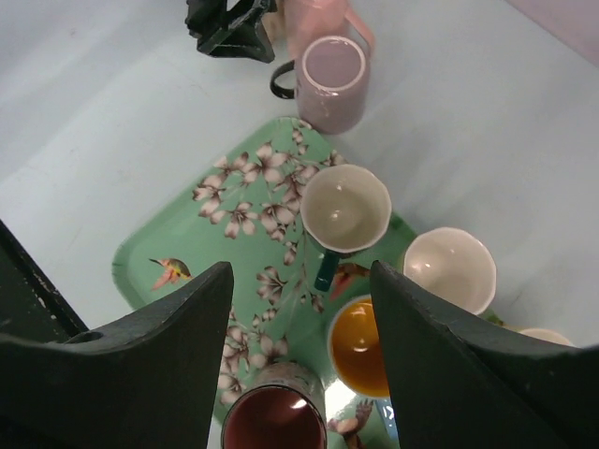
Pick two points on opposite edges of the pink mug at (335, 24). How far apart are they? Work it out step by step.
Real span ≈ 9.0 cm
Edge pixels: (287, 29), (362, 22)
Span in pixels = √((362 - 287)² + (29 - 22)²) = 75 px
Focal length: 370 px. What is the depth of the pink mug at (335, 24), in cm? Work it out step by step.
Distance = focal length × real span / span in pixels = 370 × 9.0 / 75 = 44.4 cm
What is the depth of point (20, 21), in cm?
53.6
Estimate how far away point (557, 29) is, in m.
0.494
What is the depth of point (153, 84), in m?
0.504
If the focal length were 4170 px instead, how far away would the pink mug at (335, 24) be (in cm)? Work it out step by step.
Distance = focal length × real span / span in pixels = 4170 × 9.0 / 75 = 500.4 cm
